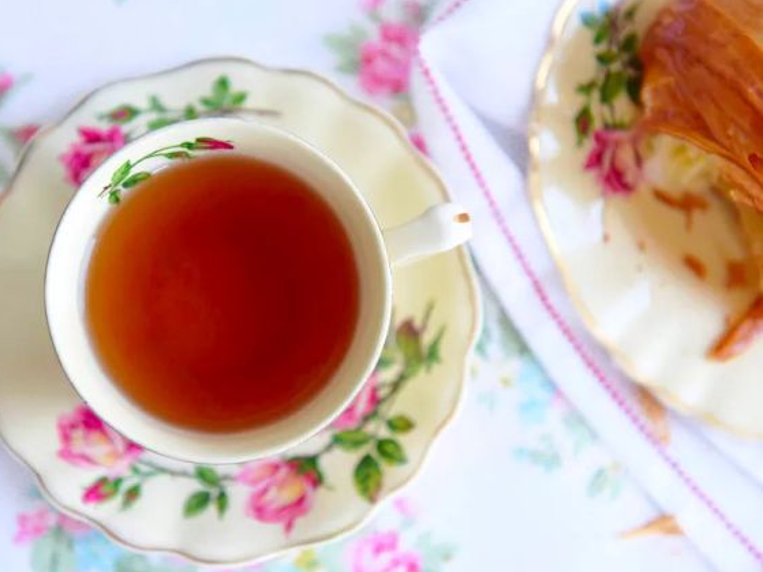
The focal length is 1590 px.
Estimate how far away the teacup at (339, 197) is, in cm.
43.8
